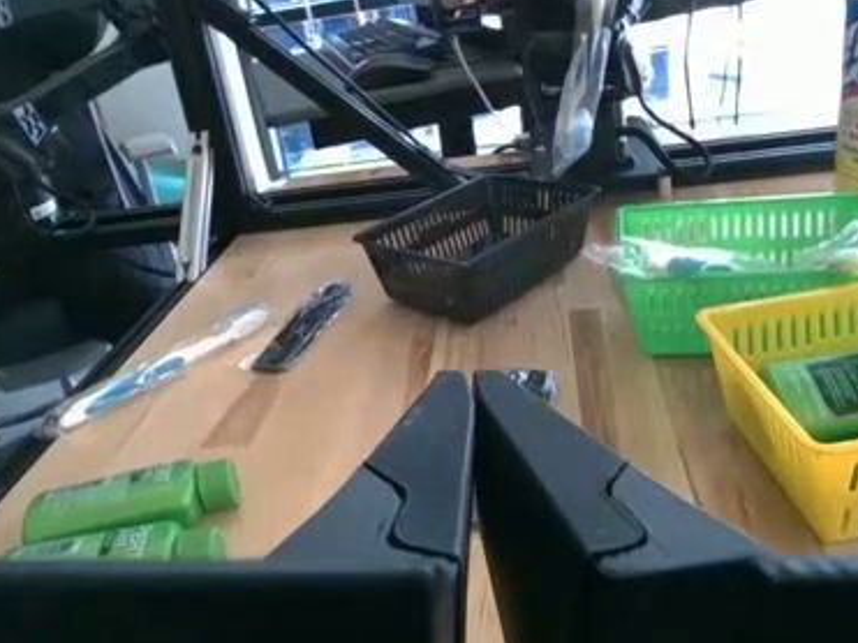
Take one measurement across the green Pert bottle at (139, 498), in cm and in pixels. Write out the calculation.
Physical size ≈ 10.1 cm
Endpoints: (25, 510), (239, 488)
Size in the image = √((239 - 25)² + (510 - 488)²) = 215 px
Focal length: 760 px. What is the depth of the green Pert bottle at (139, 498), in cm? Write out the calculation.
Distance = focal length × physical size / size in the image = 760 × 10.1 / 215 = 35.7 cm
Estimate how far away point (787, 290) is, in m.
0.380
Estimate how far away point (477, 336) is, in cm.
49.3
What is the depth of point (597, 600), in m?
0.057
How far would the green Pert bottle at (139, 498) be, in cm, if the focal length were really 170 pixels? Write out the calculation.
Distance = focal length × physical size / size in the image = 170 × 10.1 / 215 = 8.0 cm
